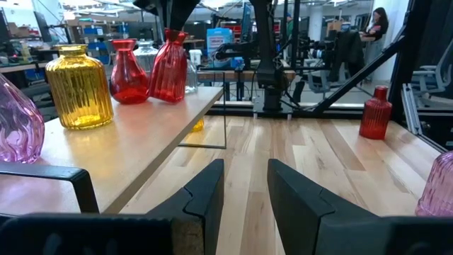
(1) If you cropped inward from the left edge of this photo, which would be cut off first, the ribbed pink vase located at (21, 117) or the red vase located at (129, 86)?
Solution: The ribbed pink vase.
(2) Shifting the red vase located at (129, 86) which way, left or right in the camera view, would widen the horizontal gap between it and the ribbed pink vase located at (21, 117)?
Solution: Right.
(3) If you were aiming the camera, would you swing it right or left to put the yellow vase located at (74, 71) dead centre?
Solution: Left.
(4) Taking the yellow vase located at (74, 71) as zero, is the gripper's sideways error toward the camera's right or left?
Solution: Right.
(5) If the ribbed pink vase located at (21, 117) and the red vase located at (129, 86) swapped places, would the ribbed pink vase located at (21, 117) end up farther from the camera than it is now?
Solution: Yes.
